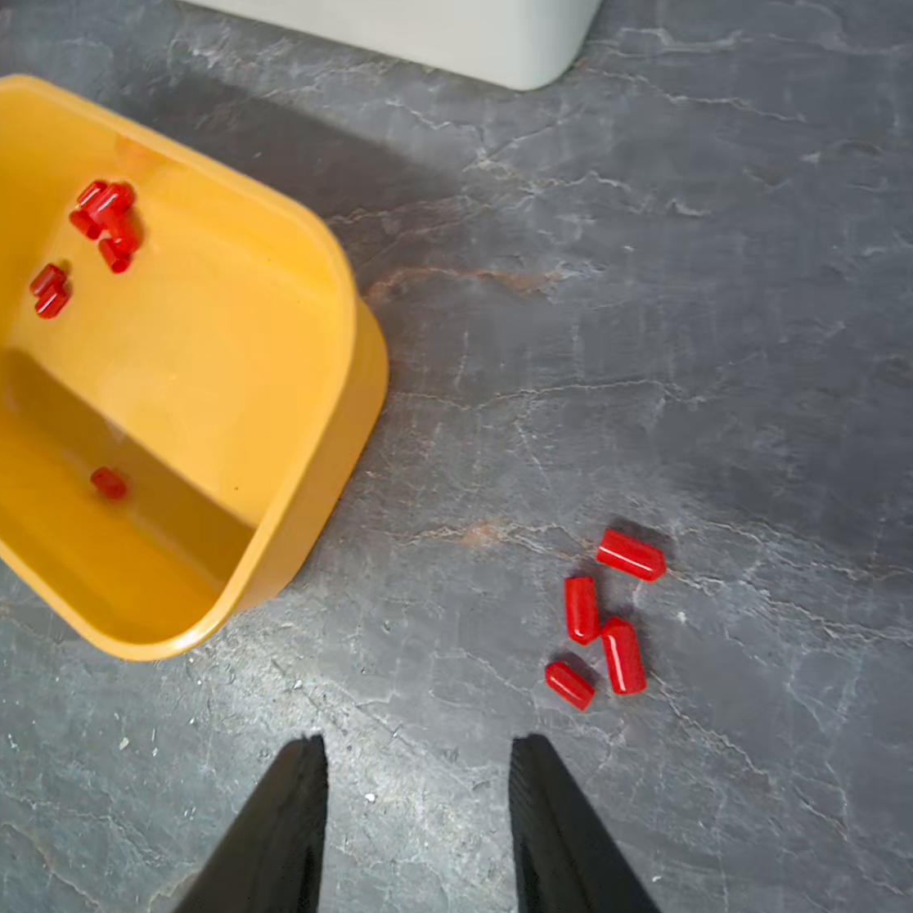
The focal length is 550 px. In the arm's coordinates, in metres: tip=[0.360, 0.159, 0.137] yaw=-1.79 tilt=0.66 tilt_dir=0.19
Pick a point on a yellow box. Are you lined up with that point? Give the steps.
Yellow box: pixel (201, 375)
Where the gripper would land if lowered straight down: (514, 653)
Gap right in the picture ~ -0.152 m
Gap up in the picture ~ 0.116 m
Picture right, in the arm's axes = (cos(yaw), sin(yaw)) = (cos(-1.79), sin(-1.79)) = (-0.217, -0.976)
Picture up, in the arm's axes = (-sin(yaw), cos(yaw)) = (0.976, -0.217)
Move = gap right * picture right + gap up * picture up = -0.152 * (-0.217, -0.976) + 0.116 * (0.976, -0.217) = (0.146, 0.123) m
Goal = tip + move = (0.360, 0.159) + (0.146, 0.123) = (0.506, 0.282) m
Distance to move = sqrt(0.146**2 + 0.123**2) = 0.191 m
Lined up (within 0.02 m)? 0.191 >= 0.02, so no
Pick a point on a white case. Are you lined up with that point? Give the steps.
White case: pixel (506, 38)
Where the gripper would land if lowered straight down: (514, 653)
Gap right in the picture ~ 0.004 m
Gap up in the picture ~ 0.223 m
Picture right, in the arm's axes = (cos(yaw), sin(yaw)) = (cos(-1.79), sin(-1.79)) = (-0.217, -0.976)
Picture up, in the arm's axes = (-sin(yaw), cos(yaw)) = (0.976, -0.217)
Move = gap right * picture right + gap up * picture up = 0.004 * (-0.217, -0.976) + 0.223 * (0.976, -0.217) = (0.217, -0.052) m
Goal = tip + move = (0.360, 0.159) + (0.217, -0.052) = (0.577, 0.107) m
Distance to move = sqrt(0.217**2 + (-0.052)**2) = 0.223 m
Lined up (within 0.02 m)? 0.223 >= 0.02, so no
